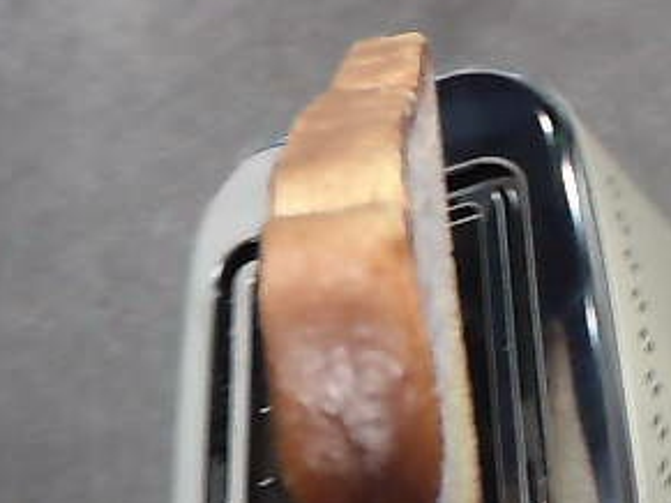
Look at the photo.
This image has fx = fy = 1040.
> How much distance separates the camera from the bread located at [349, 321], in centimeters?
11.1 cm
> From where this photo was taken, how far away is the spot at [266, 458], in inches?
13.8 in
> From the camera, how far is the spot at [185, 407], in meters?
0.362 m
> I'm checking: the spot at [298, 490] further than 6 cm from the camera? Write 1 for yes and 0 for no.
1
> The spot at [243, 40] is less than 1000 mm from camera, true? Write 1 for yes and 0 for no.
1
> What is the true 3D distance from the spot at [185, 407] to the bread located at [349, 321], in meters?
0.261 m
